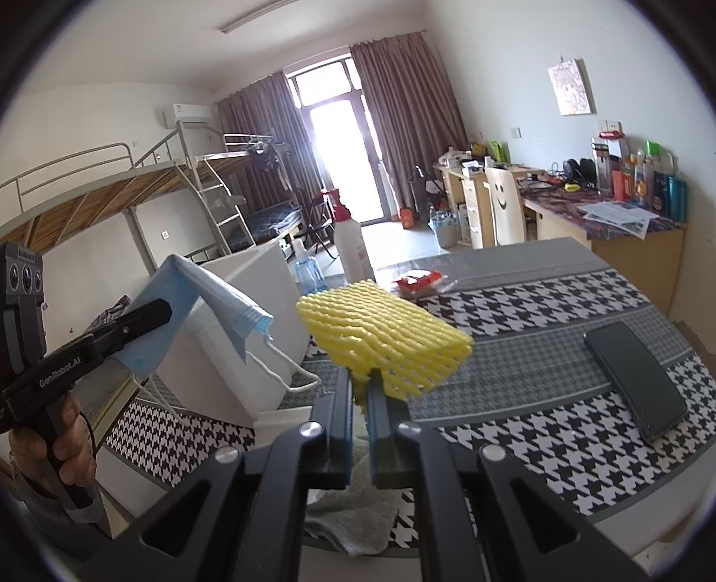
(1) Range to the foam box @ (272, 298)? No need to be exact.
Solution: about 32 cm
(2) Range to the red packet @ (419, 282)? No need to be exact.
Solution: about 44 cm
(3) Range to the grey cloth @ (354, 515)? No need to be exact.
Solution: about 16 cm
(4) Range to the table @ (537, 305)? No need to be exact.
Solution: about 33 cm
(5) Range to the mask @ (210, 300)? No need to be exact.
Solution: about 16 cm
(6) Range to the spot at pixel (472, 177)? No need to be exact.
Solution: about 154 cm
